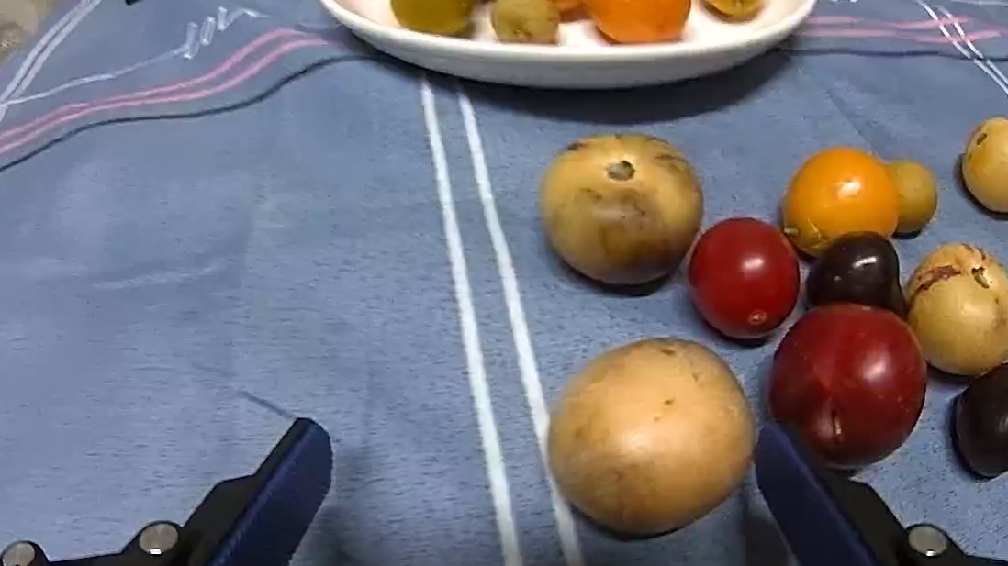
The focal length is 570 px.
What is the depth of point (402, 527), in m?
0.118
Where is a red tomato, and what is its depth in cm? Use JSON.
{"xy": [744, 276], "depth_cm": 13.2}
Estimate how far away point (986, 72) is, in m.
0.238
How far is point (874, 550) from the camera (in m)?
0.065
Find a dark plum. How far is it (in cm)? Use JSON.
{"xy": [1006, 418], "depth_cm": 10.5}
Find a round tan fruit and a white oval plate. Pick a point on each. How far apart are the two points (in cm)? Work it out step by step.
Round tan fruit: at (650, 434), depth ≈ 10.4 cm
White oval plate: at (570, 70), depth ≈ 18.4 cm
Gap across the image ≈ 9.9 cm
Depth gap = 18.4 − 10.4 = 8.0 cm
Straight-line distance = √(gap across the image² + depth gap²) = √(9.9² + 8.0²) = 12.7 cm
